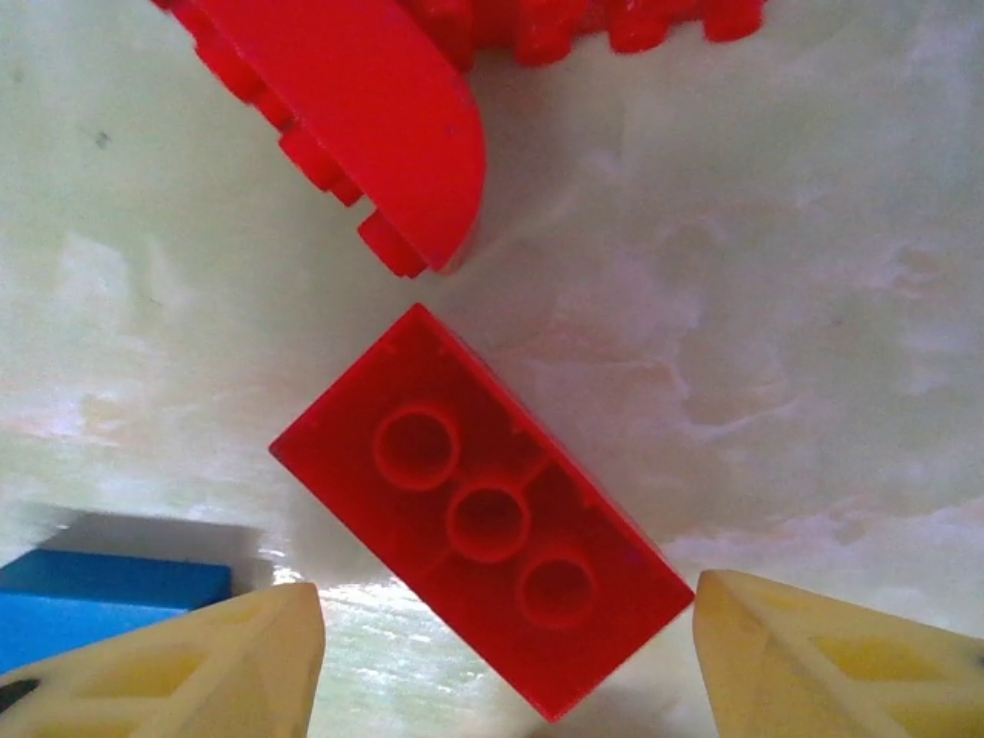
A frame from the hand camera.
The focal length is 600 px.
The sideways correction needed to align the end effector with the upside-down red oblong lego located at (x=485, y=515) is 0.4 cm left.
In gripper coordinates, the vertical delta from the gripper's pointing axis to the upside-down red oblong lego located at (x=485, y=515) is 1.1 cm up.
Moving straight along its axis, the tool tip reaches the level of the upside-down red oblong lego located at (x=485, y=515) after 0.8 cm.
